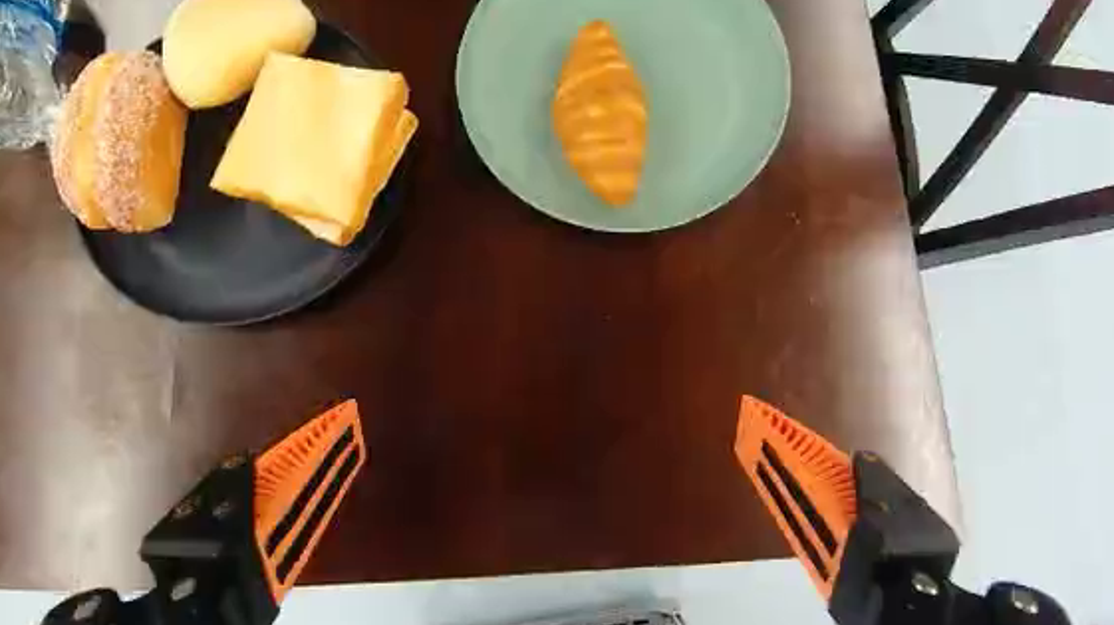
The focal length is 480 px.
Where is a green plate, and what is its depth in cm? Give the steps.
Pixel: (699, 36)
Edge pixels: (457, 81), (789, 81)
Apparent span = 789 - 457 = 332 px
Physical span ~ 25.4 cm
Depth = focal length * physical span / apparent span = 480 * 25.4 / 332 = 36.7 cm
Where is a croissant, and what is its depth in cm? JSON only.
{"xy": [598, 106], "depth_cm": 32.8}
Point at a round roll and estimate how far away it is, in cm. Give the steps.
Pixel: (118, 141)
Edge pixels: (110, 228), (124, 52)
Apparent span = sqrt((124 - 110)**2 + (228 - 52)**2) = 177 px
Physical span ~ 12.6 cm
Depth = focal length * physical span / apparent span = 480 * 12.6 / 177 = 34.2 cm
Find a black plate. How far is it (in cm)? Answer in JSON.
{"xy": [233, 264], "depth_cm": 35.6}
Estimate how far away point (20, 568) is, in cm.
32.2
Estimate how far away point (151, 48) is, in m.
0.370
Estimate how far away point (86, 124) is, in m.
0.311
